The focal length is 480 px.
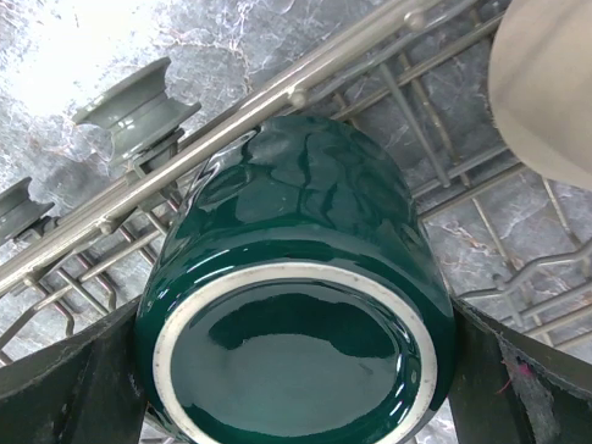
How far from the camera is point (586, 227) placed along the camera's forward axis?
0.696ft

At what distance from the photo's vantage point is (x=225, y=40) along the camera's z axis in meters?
0.191

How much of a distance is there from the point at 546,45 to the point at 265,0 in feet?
0.333

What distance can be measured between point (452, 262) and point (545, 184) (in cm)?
5.3

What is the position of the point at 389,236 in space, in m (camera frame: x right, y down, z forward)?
(0.023, 0.003, 0.115)

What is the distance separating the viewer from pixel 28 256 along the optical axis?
12.9cm

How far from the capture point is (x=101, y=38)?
193 mm

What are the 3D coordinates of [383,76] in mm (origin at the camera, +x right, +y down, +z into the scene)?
(35, -57, 189)

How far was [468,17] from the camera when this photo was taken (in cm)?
17.9

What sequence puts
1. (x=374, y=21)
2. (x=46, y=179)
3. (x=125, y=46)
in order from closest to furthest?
(x=374, y=21) → (x=125, y=46) → (x=46, y=179)

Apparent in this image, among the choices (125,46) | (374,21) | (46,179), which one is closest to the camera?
(374,21)

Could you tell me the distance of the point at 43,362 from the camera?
0.091 meters

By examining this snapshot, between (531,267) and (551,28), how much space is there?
12.0cm

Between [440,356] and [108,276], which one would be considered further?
[108,276]

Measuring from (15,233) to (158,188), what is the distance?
0.105 metres

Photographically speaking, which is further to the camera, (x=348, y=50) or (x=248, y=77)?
(x=248, y=77)

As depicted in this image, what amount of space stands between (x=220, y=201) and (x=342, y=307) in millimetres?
41

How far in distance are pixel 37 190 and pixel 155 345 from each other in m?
0.149

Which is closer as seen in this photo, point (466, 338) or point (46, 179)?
point (466, 338)

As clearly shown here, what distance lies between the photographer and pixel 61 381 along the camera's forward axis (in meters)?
0.087

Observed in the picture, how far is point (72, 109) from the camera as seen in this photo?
0.206 metres

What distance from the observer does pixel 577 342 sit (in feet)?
0.774

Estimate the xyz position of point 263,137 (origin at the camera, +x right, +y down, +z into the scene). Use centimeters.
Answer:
(-1.1, -2.8, 15.9)
